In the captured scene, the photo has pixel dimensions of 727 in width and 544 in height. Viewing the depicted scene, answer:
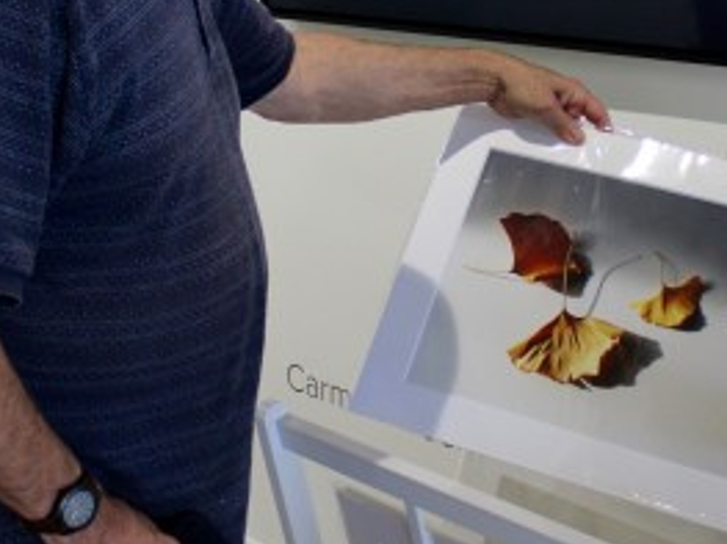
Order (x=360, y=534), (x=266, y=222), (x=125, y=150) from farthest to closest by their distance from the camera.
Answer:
(x=266, y=222) > (x=360, y=534) > (x=125, y=150)

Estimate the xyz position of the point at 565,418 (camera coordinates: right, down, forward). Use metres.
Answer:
(0.21, 0.15, 1.43)

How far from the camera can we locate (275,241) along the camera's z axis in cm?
239

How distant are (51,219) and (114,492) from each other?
12.1 inches

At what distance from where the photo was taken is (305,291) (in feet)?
7.71

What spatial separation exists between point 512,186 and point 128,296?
0.47 meters

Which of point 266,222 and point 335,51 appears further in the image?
point 266,222

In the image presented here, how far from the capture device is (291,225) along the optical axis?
92.2 inches

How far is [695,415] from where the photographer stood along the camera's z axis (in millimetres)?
1367

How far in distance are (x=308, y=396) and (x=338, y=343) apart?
0.44ft

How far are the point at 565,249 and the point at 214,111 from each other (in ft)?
1.39

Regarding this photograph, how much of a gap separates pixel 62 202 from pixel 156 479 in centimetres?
32

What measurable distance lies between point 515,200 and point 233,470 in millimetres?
429

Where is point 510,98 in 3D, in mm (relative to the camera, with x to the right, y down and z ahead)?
(169, -200, 1560)

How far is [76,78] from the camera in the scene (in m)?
1.15

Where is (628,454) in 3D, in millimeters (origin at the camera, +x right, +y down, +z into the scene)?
(265, 181, 1379)

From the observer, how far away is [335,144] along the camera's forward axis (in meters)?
2.21

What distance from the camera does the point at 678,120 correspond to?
5.68ft

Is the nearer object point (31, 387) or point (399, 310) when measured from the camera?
point (31, 387)

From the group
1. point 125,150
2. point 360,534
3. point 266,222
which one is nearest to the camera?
point 125,150

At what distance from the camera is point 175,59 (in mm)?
1270

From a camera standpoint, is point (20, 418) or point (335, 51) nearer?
point (20, 418)

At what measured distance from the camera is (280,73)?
1.67 metres
